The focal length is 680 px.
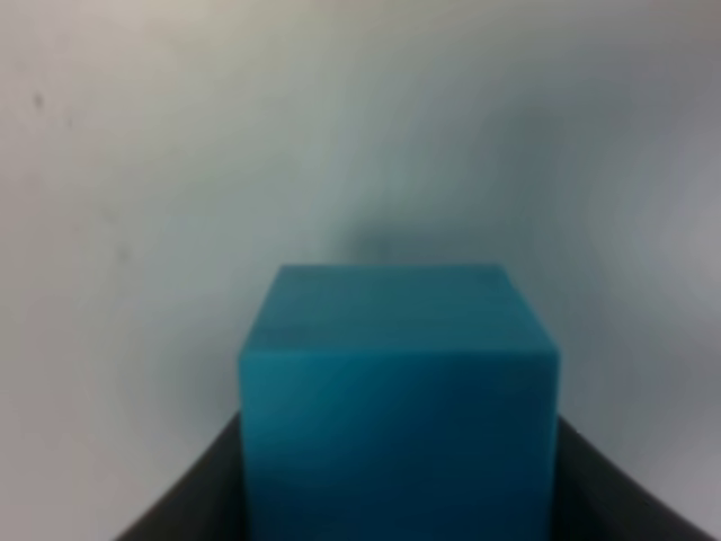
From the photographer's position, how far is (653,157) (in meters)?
0.158

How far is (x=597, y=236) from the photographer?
0.164m

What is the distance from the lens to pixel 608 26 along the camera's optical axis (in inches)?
5.90

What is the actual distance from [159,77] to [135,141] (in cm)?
1.5

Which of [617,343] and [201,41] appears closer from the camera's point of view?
[201,41]

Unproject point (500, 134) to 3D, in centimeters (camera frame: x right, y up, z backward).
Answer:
(3.2, 3.1, -15.2)

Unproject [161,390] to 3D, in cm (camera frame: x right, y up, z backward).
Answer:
(-4.9, -2.9, -16.9)

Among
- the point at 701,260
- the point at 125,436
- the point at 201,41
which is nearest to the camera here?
the point at 125,436

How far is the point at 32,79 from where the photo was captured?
14.4cm

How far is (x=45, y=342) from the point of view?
162 millimetres

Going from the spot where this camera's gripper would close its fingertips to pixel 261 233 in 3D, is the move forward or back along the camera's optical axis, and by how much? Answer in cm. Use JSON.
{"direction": "forward", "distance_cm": 3.8}

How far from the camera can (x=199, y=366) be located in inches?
6.61

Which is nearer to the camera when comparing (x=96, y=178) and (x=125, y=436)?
(x=125, y=436)

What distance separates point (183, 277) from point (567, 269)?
92 millimetres

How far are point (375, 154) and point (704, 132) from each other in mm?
76

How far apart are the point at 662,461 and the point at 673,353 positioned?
0.263 ft

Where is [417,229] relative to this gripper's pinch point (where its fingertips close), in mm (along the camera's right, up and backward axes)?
(9, 41, -40)

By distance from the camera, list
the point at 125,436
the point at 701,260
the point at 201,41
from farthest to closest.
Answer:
the point at 701,260, the point at 201,41, the point at 125,436

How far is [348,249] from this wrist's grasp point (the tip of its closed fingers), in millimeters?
55

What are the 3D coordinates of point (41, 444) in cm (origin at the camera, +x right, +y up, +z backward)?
(-7.9, -4.2, -17.1)

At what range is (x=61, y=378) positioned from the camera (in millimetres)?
166

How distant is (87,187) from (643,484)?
0.126 metres

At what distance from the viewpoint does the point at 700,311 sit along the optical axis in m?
0.174

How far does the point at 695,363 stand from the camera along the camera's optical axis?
0.179 metres

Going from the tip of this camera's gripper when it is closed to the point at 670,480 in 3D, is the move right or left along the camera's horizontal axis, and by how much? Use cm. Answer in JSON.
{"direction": "right", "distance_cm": 4.3}

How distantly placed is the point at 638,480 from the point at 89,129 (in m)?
0.128

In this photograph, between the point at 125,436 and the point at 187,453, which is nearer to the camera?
the point at 125,436
